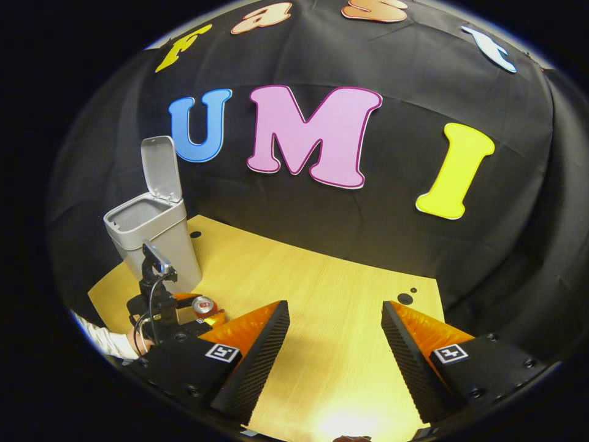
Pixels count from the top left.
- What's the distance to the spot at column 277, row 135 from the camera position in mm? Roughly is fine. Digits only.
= 490
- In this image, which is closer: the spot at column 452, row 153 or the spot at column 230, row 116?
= spot at column 452, row 153
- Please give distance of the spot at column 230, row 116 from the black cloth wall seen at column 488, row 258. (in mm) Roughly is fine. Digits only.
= 995
